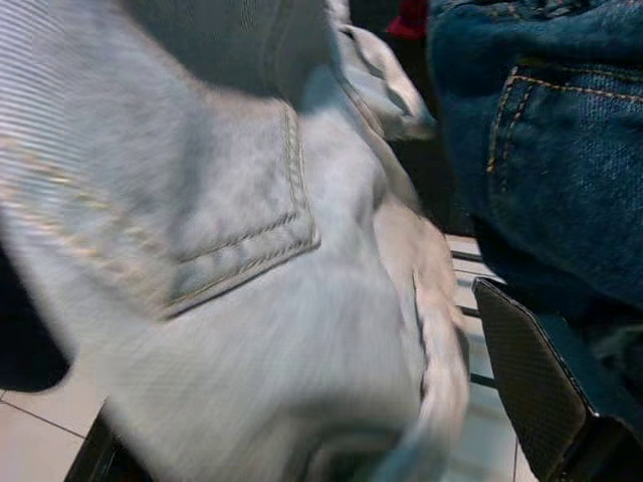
lens-to-spot at pixel (211, 345) distance	0.06 metres.
lens-to-spot at pixel (245, 198) distance	0.08 metres.
lens-to-spot at pixel (613, 442) distance	0.06 metres.
lens-to-spot at pixel (277, 263) distance	0.08 metres.
lens-to-spot at pixel (220, 345) distance	0.06 metres.
